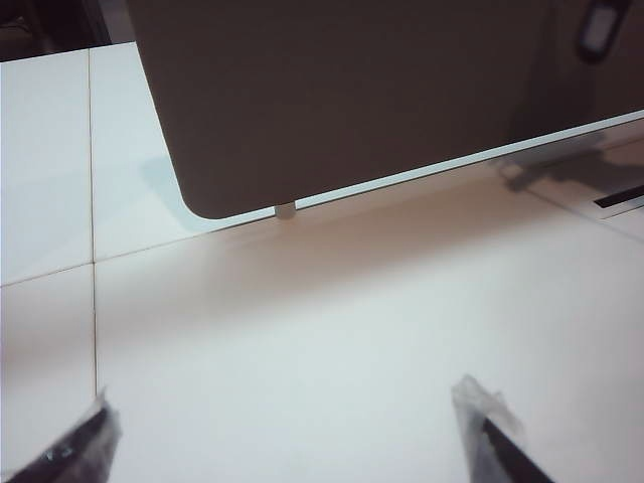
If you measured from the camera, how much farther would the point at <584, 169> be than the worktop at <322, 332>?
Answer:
Approximately 17.5 cm.
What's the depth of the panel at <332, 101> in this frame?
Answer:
Approximately 42.9 cm.
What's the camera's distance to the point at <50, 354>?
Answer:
Approximately 38.2 cm.
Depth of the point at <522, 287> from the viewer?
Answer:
Approximately 42.1 cm.
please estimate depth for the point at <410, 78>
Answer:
Approximately 44.5 cm.
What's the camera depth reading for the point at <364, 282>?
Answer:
Approximately 43.2 cm.
